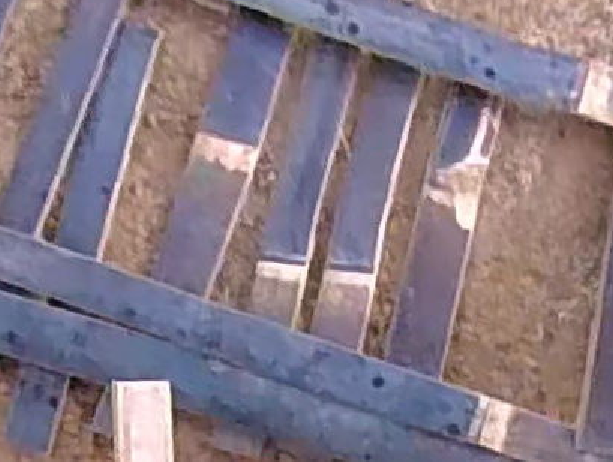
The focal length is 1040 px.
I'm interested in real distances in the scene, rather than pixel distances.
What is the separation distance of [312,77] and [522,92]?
0.339ft

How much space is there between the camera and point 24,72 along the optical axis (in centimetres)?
53.2

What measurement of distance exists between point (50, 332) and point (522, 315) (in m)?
0.227

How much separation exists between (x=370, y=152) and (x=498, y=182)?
66 millimetres

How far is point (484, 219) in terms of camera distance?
1.697 ft

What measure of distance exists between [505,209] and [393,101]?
7.7cm

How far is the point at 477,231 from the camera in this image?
0.516m

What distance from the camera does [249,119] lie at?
20.69 inches

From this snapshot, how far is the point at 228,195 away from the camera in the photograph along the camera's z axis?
0.518 meters

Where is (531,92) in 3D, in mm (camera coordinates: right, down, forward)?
(105, -65, 485)

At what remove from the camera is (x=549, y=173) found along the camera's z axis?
1.695 feet

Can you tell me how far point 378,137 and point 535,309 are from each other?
0.116m

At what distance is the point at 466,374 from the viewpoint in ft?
1.672

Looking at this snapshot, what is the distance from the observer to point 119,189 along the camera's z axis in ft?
1.701

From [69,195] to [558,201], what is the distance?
240 millimetres

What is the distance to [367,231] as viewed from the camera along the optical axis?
0.510 metres

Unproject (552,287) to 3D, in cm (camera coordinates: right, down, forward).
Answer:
(12.3, 2.8, 51.3)

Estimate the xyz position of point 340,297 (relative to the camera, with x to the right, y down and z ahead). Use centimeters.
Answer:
(1.7, 3.2, 50.6)
